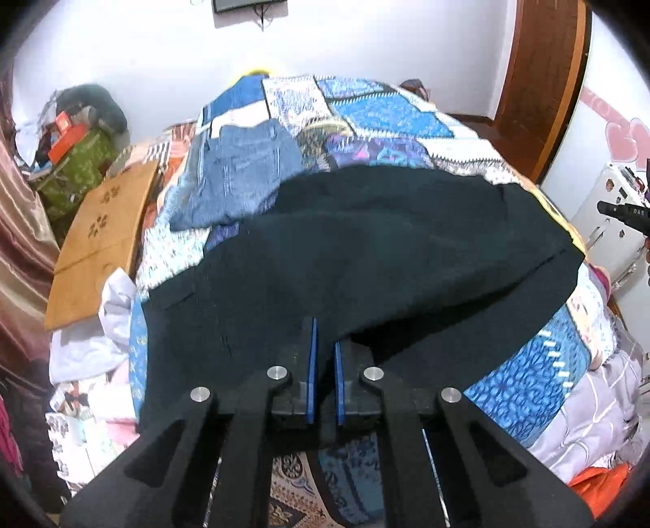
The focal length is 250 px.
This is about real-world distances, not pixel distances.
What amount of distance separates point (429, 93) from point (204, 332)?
6.934 feet

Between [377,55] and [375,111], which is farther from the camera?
[377,55]

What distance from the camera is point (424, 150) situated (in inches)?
16.19

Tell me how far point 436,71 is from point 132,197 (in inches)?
80.12

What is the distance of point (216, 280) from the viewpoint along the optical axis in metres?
0.223

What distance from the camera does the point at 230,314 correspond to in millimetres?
194

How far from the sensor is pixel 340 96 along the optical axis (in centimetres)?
62.1

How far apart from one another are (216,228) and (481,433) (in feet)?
1.260

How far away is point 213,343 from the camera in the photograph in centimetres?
18.3

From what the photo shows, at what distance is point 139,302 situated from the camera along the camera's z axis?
0.842 ft

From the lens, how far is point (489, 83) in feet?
4.781

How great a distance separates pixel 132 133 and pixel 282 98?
126.8cm

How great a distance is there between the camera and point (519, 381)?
0.383ft

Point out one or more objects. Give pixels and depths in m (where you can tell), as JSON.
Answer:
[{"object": "bed", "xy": [386, 114], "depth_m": 0.530}, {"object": "wooden board", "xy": [102, 240]}]

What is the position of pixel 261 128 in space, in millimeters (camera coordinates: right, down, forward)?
(-154, -315, 512)

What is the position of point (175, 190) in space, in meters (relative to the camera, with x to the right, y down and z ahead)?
(-0.300, -0.142, 0.416)

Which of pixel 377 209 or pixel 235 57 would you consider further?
pixel 235 57

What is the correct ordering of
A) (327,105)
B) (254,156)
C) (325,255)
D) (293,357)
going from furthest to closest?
(327,105)
(254,156)
(325,255)
(293,357)
